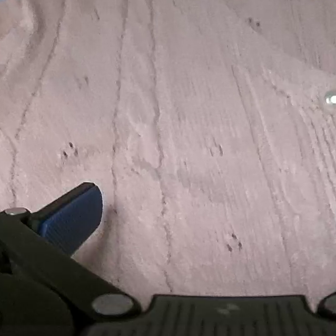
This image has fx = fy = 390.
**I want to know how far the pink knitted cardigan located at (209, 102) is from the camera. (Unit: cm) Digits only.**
20.9

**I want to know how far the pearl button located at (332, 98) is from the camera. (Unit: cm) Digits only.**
20.4

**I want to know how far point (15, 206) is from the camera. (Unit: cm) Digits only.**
17.8

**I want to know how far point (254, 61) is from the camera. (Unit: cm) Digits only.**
22.3

